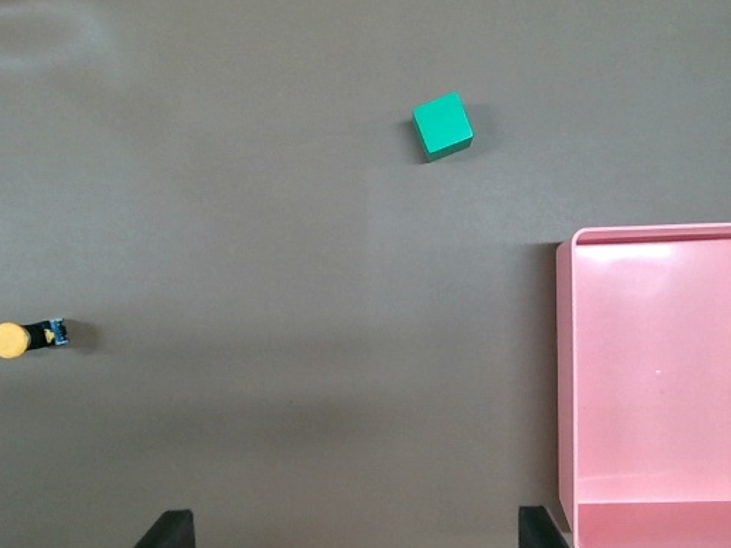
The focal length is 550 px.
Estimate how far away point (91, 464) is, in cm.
66.5
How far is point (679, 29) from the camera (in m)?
0.58
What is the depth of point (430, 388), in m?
0.63
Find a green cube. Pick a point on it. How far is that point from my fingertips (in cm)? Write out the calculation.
Where the fingertips would meet: pixel (357, 516), depth ~ 16.4 cm
Green cube: pixel (442, 122), depth ~ 55.7 cm
Forward = object depth - fingertip depth = 55.7 - 16.4 = 39.3 cm
Right of the fingertips ~ 6.0 cm
Down from the fingertips ~ -25.6 cm
Straight-line distance = sqrt(forward**2 + right**2 + down**2) = sqrt(39.3**2 + 6.0**2 + (-25.6)**2) = 47.3 cm
